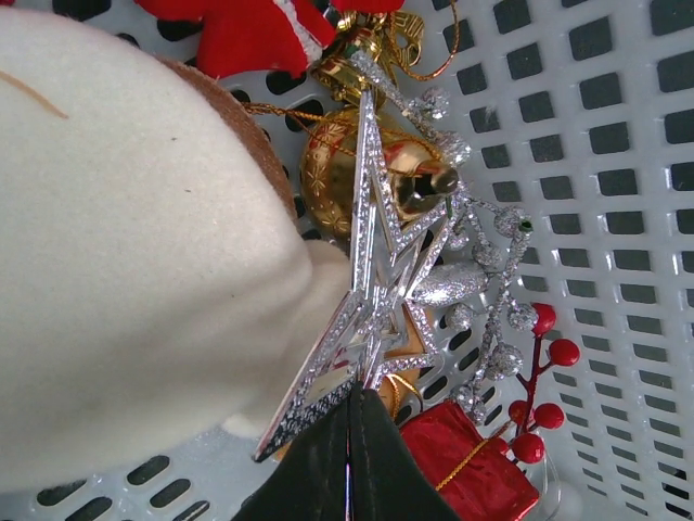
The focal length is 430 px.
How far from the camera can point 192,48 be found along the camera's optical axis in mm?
88

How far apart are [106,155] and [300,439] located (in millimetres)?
52

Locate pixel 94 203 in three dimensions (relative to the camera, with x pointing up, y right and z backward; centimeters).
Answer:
(0.9, -3.7, -6.1)

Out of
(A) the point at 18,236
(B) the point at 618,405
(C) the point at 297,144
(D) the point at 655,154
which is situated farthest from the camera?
(B) the point at 618,405

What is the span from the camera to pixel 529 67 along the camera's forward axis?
93 mm

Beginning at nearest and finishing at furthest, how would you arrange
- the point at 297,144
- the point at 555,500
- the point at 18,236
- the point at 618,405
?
the point at 18,236, the point at 297,144, the point at 618,405, the point at 555,500

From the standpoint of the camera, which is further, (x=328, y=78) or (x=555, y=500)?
(x=555, y=500)

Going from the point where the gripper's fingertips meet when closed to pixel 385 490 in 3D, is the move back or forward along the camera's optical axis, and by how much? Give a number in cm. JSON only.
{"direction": "back", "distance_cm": 4.1}

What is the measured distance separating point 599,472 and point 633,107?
141mm

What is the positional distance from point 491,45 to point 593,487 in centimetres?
17.1

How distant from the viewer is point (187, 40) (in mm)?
88

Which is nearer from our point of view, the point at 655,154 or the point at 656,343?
the point at 655,154

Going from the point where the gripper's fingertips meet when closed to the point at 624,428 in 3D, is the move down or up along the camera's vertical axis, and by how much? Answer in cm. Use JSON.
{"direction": "down", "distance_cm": 2.1}

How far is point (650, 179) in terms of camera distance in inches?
3.52

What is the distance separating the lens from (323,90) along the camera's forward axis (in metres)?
0.105

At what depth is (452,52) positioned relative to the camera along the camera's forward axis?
10.0cm

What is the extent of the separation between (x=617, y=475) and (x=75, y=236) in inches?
7.37

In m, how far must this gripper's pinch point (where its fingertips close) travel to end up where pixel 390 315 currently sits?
0.023

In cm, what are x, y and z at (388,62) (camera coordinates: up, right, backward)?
(5.0, 1.0, -10.5)

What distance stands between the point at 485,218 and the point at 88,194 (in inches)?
3.95

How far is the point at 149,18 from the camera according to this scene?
84 millimetres

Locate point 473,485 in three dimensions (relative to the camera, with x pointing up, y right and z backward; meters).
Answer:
(-0.057, 0.032, -0.109)

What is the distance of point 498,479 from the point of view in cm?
10.9

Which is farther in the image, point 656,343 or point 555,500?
point 555,500

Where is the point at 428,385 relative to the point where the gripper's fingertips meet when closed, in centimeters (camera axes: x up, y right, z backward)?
(-0.8, 2.6, -4.7)

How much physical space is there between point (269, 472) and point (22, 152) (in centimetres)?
10.2

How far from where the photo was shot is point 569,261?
11.5cm
